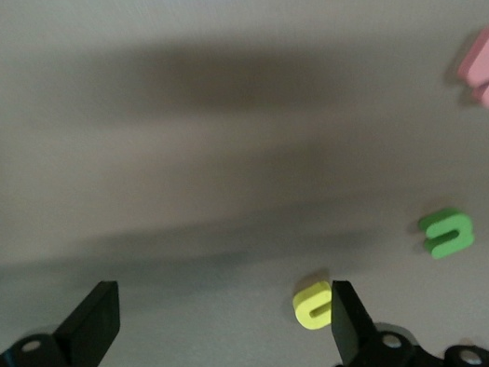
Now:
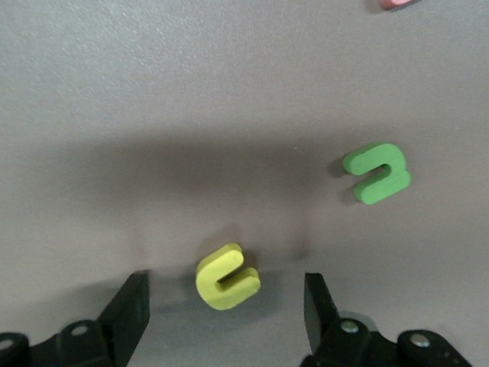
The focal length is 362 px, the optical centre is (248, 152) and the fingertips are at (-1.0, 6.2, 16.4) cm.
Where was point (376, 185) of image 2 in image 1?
[444, 245]
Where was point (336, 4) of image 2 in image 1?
[431, 98]
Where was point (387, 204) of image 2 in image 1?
[450, 258]
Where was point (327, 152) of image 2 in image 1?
[406, 215]
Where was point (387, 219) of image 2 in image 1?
[447, 265]
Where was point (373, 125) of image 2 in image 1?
[450, 195]
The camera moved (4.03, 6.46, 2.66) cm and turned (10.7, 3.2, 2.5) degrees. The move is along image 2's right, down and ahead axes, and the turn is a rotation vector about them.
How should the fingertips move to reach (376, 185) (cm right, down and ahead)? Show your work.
Same point in image 1: (444, 245)
Lens distortion: small
Corrected for the turn = (444, 245) rotated by (-10.7, -3.2, -2.5) degrees = (436, 309)
Disparity in y = 309 - 185 = 124 px
Pixels from centre = 309 - 152 = 157 px
Depth = (focal length · move down - pixels from centre · move ahead) / disparity = (362 · 6.46 - 157 · 2.66) / 124 = (2338.52 - 417.62) / 124 = 1920.9 / 124 = 15.5 cm
Right of the camera = (x - centre x) · depth / focal length = (376 - 248) · 15.5 / 362 = 5.5 cm
Down from the camera = (y - centre y) · depth / focal length = (185 - 152) · 15.5 / 362 = 1.4 cm
Offset = (right, down, depth) - fingertips = (5.5, 1.4, 15.5) - (-1.0, 6.2, 16.4) = (6.5, -4.8, -0.9) cm
Would the fingertips close on that exact spot? no
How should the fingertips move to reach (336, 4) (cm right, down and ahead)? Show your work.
Same point in image 1: (431, 98)
Lens distortion: small
Corrected for the turn = (431, 98) rotated by (-10.7, -3.2, -2.5) degrees = (403, 159)
Disparity in y = 159 - 4 = 155 px
Pixels from centre = 159 - 152 = 7 px
Depth = (focal length · move down - pixels from centre · move ahead) / disparity = (362 · 6.46 - 7 · 2.66) / 155 = (2338.52 - 18.62) / 155 = 2319.9 / 155 = 15.0 cm
Right of the camera = (x - centre x) · depth / focal length = (336 - 248) · 15.0 / 362 = 3.6 cm
Down from the camera = (y - centre y) · depth / focal length = (4 - 152) · 15.0 / 362 = -6.1 cm
Offset = (right, down, depth) - fingertips = (3.6, -6.1, 15.0) - (-1.0, 6.2, 16.4) = (4.6, -12.3, -1.4) cm
Would the fingertips close on that exact spot? no
